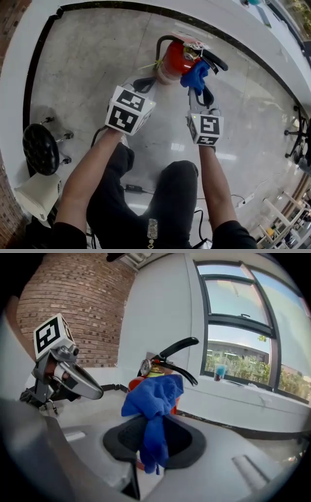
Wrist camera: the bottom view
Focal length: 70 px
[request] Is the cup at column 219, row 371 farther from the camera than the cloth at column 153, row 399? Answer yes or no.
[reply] Yes
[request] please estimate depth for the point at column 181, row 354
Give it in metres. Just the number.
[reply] 0.556
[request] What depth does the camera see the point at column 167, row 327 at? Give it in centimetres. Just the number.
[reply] 59.2
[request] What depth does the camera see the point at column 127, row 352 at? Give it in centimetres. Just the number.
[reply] 94.8
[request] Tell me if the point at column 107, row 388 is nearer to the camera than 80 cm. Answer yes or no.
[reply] No
